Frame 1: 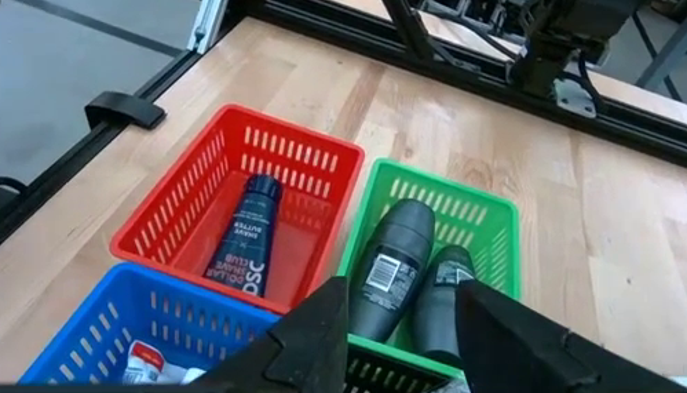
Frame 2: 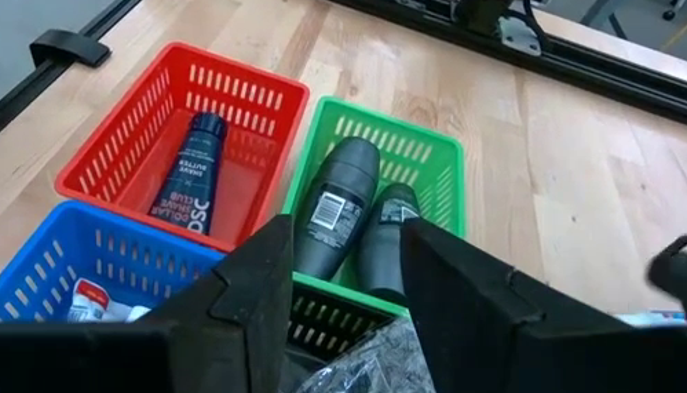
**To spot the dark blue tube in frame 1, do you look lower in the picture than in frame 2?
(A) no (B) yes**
(B) yes

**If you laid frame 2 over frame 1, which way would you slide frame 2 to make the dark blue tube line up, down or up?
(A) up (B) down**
(B) down

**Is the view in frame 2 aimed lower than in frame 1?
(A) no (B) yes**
(B) yes

